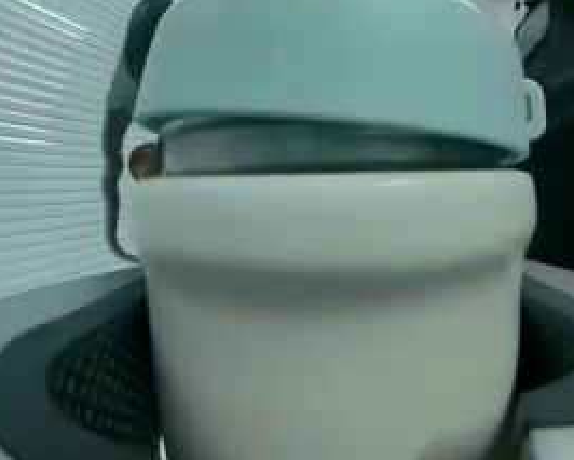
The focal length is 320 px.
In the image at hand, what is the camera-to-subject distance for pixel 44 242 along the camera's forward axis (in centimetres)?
52.7

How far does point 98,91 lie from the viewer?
1.906 feet

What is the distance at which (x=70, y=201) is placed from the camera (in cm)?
56.9

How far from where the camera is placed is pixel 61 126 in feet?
1.710

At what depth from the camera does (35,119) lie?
18.50 inches

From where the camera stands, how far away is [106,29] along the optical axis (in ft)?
1.825
